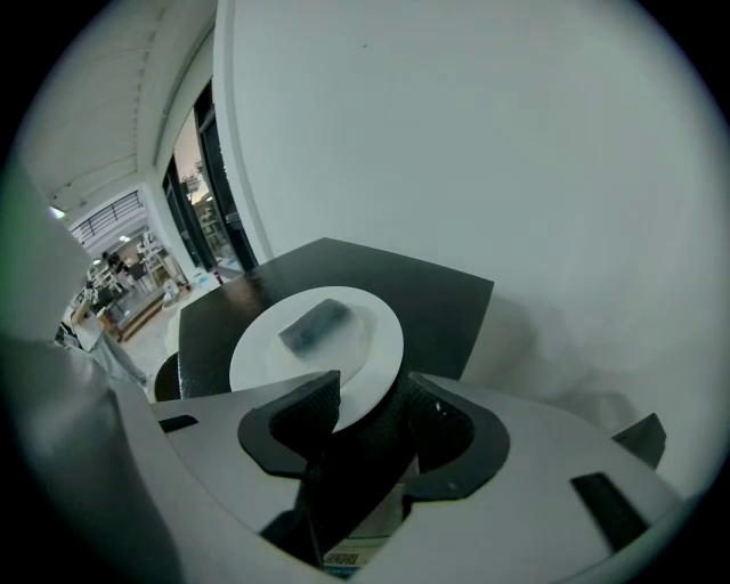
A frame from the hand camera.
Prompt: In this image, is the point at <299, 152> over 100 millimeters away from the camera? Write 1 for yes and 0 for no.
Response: 1

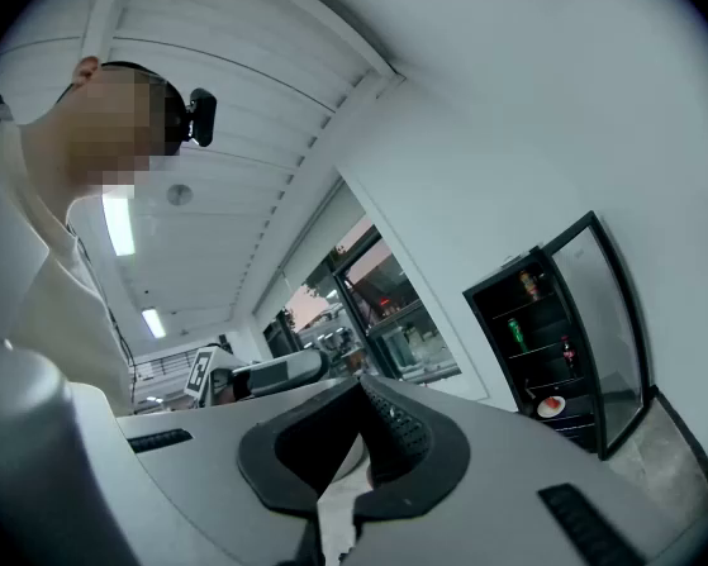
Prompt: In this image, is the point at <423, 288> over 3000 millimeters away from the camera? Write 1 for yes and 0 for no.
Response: 0

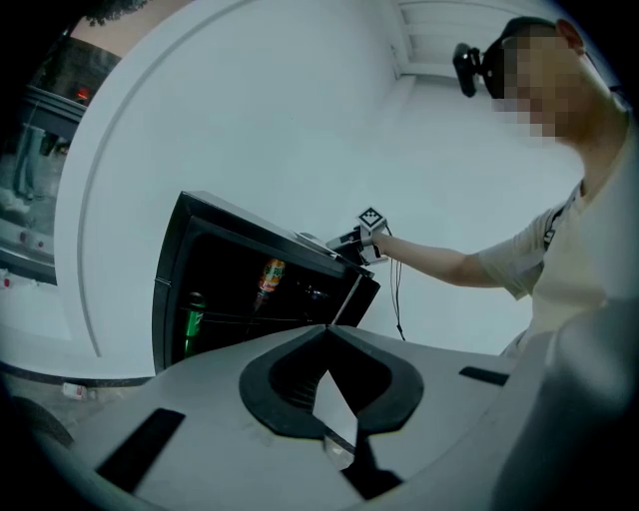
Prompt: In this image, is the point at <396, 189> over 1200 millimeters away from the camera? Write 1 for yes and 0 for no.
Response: 0

